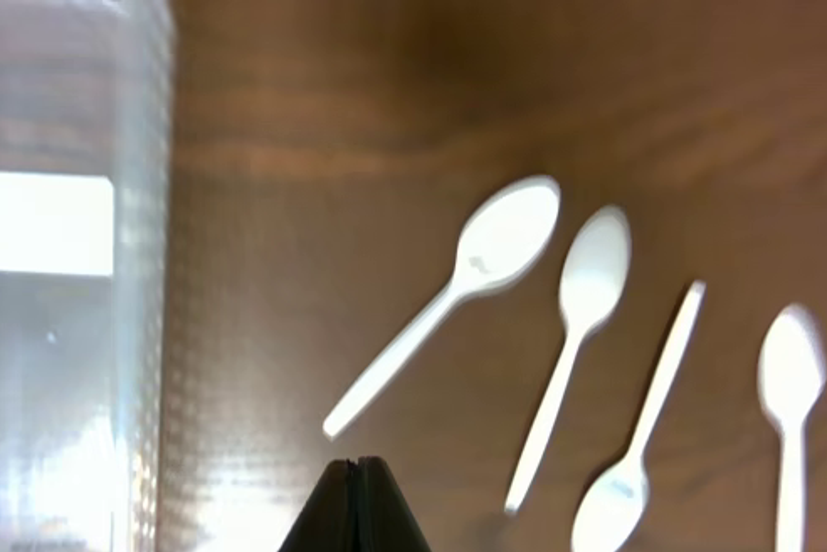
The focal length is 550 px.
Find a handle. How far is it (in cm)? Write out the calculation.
Pixel: (538, 436)
Opposite edges: (512, 511), (575, 334)
Apparent size = √((575 - 512)² + (511 - 334)²) = 188 px
True size ≈ 10.6 cm
Depth = focal length × true size / apparent size = 550 × 10.6 / 188 = 31.0 cm
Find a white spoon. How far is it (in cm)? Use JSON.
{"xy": [599, 254], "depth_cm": 29.4}
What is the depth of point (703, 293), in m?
0.303
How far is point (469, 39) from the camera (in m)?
0.273
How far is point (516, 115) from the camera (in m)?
0.280
